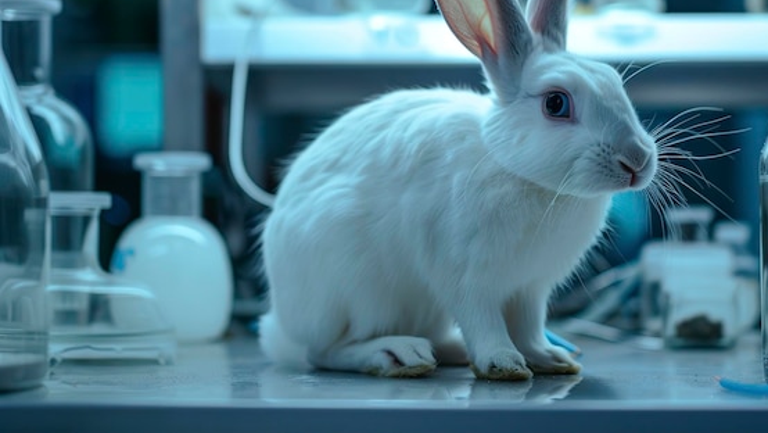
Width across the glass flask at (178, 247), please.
around 9.1cm
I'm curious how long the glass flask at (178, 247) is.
around 15.4cm
